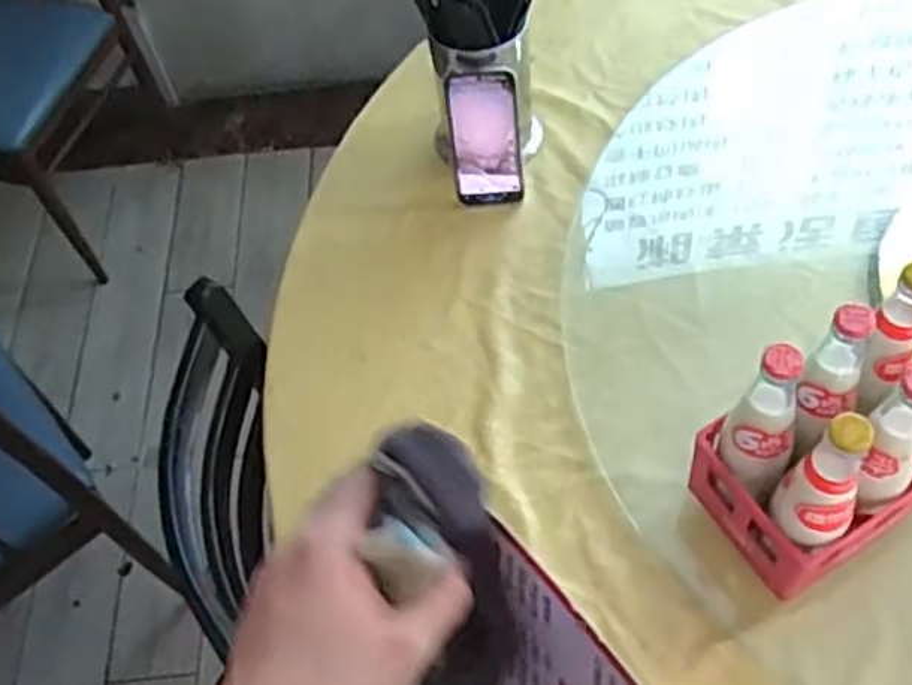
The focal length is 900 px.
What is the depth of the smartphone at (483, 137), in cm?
98.1
